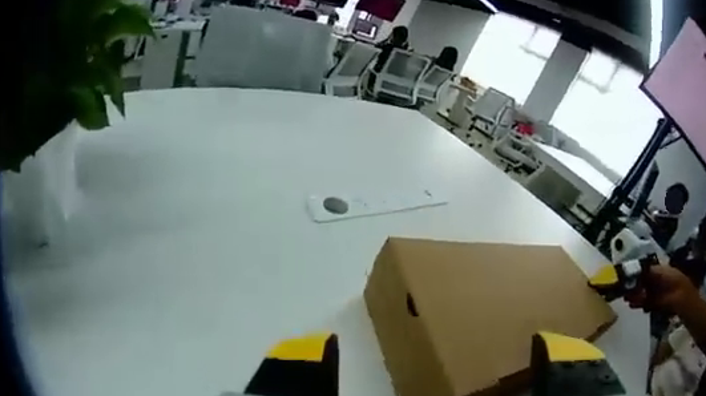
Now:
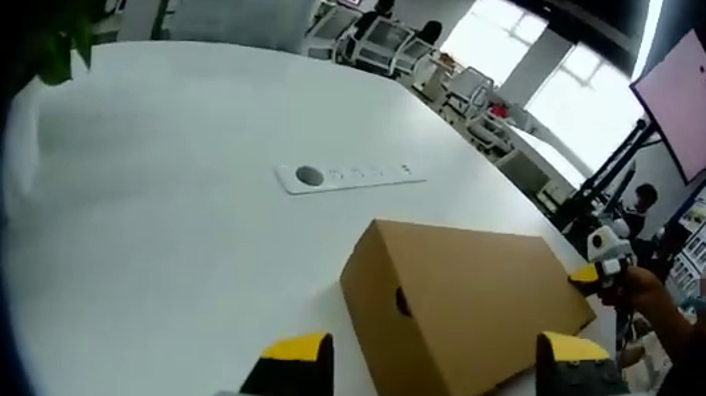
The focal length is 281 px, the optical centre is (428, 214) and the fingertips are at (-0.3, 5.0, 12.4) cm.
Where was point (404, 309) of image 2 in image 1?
[416, 317]
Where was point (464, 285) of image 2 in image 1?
[474, 292]
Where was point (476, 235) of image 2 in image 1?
[492, 247]
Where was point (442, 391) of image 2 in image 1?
[448, 391]
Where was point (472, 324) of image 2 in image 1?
[481, 329]
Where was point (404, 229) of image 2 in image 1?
[419, 245]
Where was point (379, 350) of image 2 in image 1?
[397, 355]
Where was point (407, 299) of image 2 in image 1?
[418, 308]
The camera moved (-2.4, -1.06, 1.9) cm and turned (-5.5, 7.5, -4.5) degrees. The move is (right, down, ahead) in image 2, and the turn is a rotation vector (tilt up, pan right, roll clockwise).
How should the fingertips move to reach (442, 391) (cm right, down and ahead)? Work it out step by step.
Same point in image 1: (448, 391)
Lens distortion: large, but it has little effect on this depth
With the camera's turn undone = (448, 391) rotated by (5.5, -7.5, 4.5) degrees = (399, 355)
Disparity in x = 399 − 442 = -43 px
Pixels from centre = 399 − 428 = -29 px
Depth = (focal length × move right − pixels from centre × move ahead) ÷ disparity = (281 × (-2.4) − (-29) × 1.9) ÷ (-43) = (-674.4 − (-55.1)) ÷ (-43) = -619.3 ÷ (-43) = 14.4 cm
Right of the camera ≈ 0.8 cm
Down from the camera ≈ 10.6 cm
From the fingertips = (right, down, depth) − fingertips = (0.8, 10.6, 14.4) − (-0.3, 5.0, 12.4) = (1.1, 5.6, 2.0) cm
Between the fingers? no
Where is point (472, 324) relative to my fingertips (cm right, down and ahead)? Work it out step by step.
Same point in image 1: (481, 329)
Lens distortion: small
With the camera's turn undone = (481, 329) rotated by (5.5, -7.5, 4.5) degrees = (435, 299)
Disparity in x = 435 − 472 = -37 px
Pixels from centre = 435 − 428 = 7 px
Depth = (focal length × move right − pixels from centre × move ahead) ÷ disparity = (281 × (-2.4) − 7 × 1.9) ÷ (-37) = (-674.4 − 13.3) ÷ (-37) = -687.7 ÷ (-37) = 18.6 cm
Right of the camera ≈ 3.1 cm
Down from the camera ≈ 7.8 cm
From the fingertips = (right, down, depth) − fingertips = (3.1, 7.8, 18.6) − (-0.3, 5.0, 12.4) = (3.4, 2.8, 6.2) cm
Between the fingers? no
